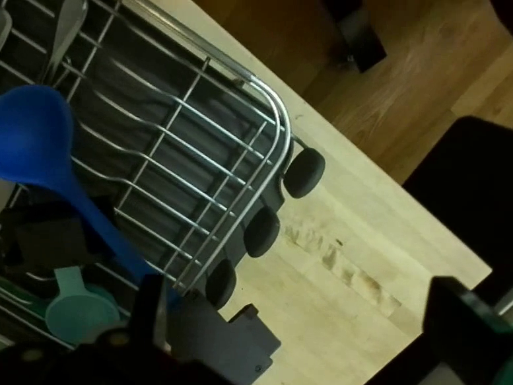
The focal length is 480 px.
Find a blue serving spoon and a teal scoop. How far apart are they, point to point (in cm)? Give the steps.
Blue serving spoon: at (30, 136), depth ≈ 38.6 cm
Teal scoop: at (82, 317), depth ≈ 47.5 cm
Difference across the image ≈ 16.0 cm
Depth difference = 47.5 − 38.6 = 8.9 cm
Straight-line distance = √(difference across the image² + depth difference²) = √(16.0² + 8.9²) = 18.3 cm
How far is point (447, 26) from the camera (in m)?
1.256
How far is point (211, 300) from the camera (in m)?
0.420
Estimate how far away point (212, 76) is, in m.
0.441
